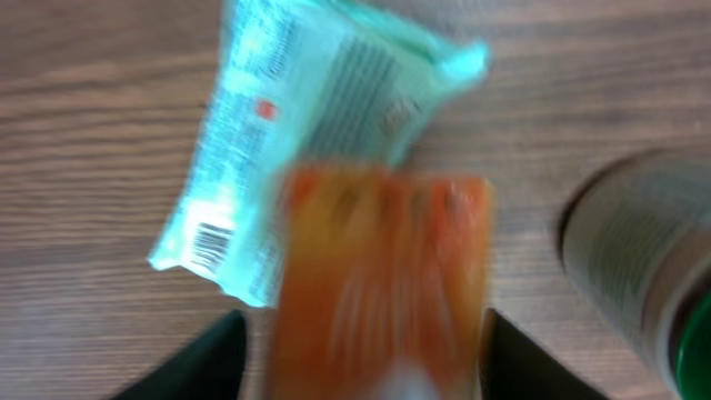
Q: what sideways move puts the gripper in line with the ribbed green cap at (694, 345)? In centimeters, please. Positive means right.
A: 8.1
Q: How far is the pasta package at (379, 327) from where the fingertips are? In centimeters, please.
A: 2.6
